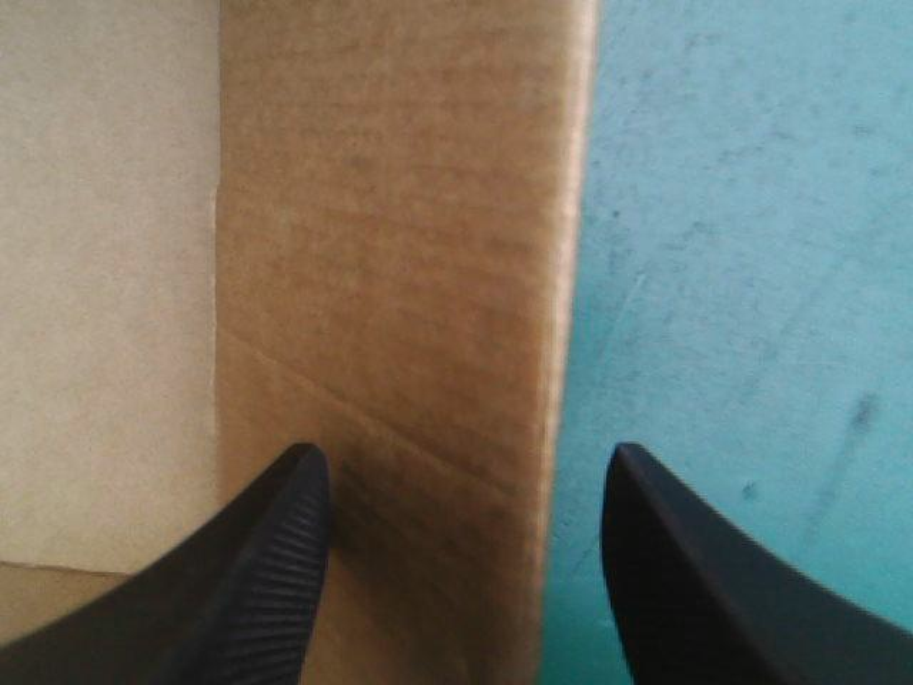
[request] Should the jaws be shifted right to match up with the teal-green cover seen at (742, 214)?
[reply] yes
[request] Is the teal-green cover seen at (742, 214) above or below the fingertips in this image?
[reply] Above.
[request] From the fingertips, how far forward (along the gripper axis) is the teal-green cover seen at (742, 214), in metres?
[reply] 0.082 metres.
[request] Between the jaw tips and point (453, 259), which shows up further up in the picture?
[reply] Point (453, 259).
